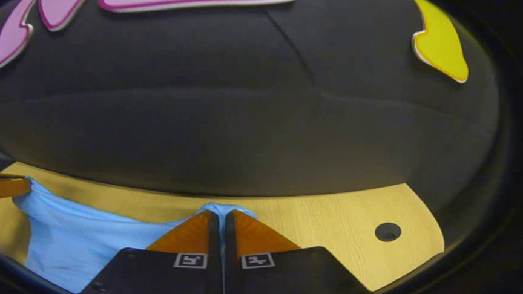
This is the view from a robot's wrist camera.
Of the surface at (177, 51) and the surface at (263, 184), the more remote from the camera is the surface at (263, 184).
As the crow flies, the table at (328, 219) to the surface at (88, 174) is 48.8 cm.
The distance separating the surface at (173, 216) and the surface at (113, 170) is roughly 14.3 cm.
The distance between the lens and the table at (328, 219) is 28.7 cm.
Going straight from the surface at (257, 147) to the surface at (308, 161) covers 8.2 cm.
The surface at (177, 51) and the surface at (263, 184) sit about 24.4 cm from each other.
